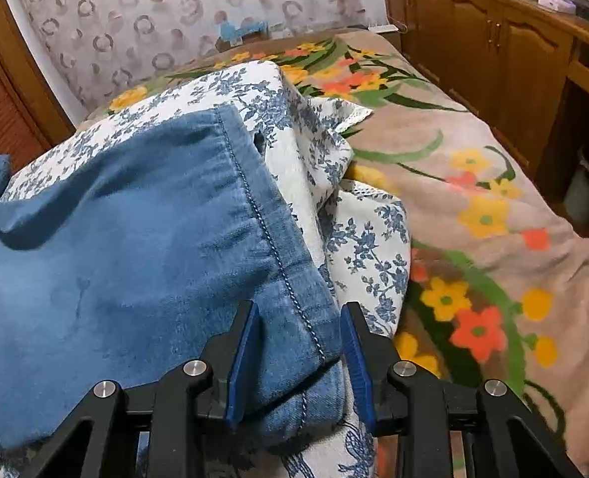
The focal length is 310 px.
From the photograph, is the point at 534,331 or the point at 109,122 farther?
the point at 109,122

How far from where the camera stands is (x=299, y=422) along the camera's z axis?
0.103 metres

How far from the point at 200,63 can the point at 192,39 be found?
636mm

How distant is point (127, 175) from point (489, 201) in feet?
1.635

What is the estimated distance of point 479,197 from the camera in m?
0.447

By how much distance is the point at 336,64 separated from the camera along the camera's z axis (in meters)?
0.938

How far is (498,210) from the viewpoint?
42.1 centimetres

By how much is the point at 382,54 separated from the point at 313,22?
3.561 ft

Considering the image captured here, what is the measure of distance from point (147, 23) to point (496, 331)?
2.306 meters

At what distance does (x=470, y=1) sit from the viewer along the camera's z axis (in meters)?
0.857

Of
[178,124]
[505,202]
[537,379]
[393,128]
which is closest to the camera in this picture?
[178,124]

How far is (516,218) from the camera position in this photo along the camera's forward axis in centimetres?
40.1

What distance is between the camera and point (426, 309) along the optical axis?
0.360 m

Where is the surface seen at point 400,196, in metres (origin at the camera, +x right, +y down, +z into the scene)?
(0.171, -0.069, 0.484)

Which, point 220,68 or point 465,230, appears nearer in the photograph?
point 465,230

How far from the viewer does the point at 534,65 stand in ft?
2.307

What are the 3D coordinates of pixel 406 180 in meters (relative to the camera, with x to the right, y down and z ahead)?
(0.191, -0.099, 0.503)

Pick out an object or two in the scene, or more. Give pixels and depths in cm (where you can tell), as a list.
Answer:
- floral blanket [501, 272]: 35.7 cm
- pant legs [117, 282]
